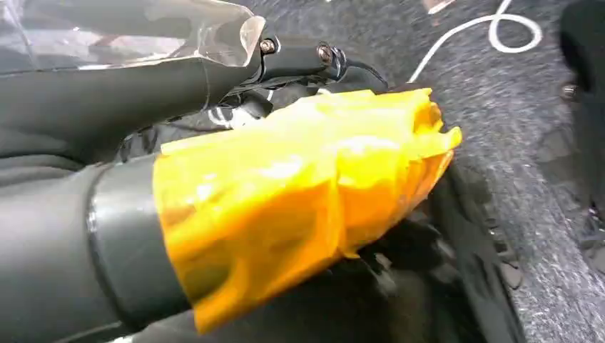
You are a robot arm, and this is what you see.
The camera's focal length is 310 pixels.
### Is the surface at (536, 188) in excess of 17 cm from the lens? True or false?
true

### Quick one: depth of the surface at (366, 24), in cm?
54.5 cm

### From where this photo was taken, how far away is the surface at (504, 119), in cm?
42.2 cm

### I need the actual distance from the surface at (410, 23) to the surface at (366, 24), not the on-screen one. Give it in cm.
7.8 cm

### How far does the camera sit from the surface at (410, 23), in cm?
50.3 cm

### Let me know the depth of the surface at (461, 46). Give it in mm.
459 mm

